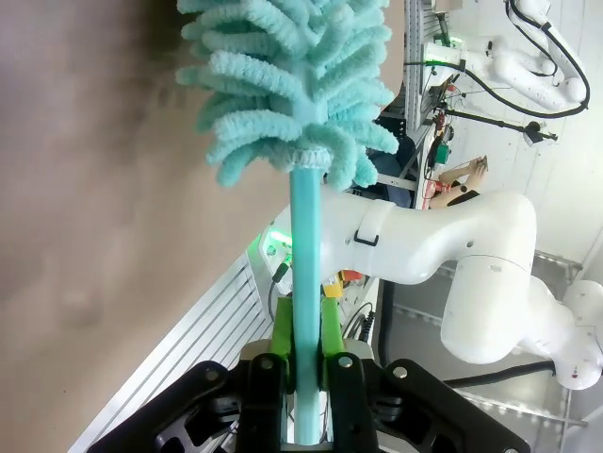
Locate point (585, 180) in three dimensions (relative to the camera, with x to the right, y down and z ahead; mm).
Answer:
(2390, -529, 2212)

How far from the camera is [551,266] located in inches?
113.62

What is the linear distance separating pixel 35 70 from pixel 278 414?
139 millimetres

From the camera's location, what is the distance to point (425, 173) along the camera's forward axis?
53.32 inches

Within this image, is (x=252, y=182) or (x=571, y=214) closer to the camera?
(x=252, y=182)

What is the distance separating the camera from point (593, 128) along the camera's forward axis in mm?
1901

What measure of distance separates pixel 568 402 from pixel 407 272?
3.372 meters

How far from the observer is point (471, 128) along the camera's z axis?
239.8 cm

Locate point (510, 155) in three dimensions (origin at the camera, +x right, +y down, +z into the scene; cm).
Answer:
(166.8, -71.7, 241.3)

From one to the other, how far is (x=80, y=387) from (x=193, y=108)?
15.1cm

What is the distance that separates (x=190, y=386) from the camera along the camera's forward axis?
0.091m

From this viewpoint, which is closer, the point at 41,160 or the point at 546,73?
the point at 41,160

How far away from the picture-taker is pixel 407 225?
0.424m

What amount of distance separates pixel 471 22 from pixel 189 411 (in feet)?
8.565

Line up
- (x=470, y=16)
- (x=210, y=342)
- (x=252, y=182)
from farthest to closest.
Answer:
(x=470, y=16)
(x=210, y=342)
(x=252, y=182)

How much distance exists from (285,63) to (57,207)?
0.101 metres

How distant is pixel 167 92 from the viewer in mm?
141

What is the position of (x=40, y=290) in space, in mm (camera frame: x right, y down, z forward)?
(-107, 19, 107)

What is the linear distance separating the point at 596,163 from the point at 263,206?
311.5 cm

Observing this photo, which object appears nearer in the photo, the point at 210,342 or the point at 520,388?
the point at 210,342

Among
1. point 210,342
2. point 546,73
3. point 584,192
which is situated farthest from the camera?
point 584,192

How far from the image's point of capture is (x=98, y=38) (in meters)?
0.100

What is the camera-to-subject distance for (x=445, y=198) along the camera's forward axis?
5.374 ft
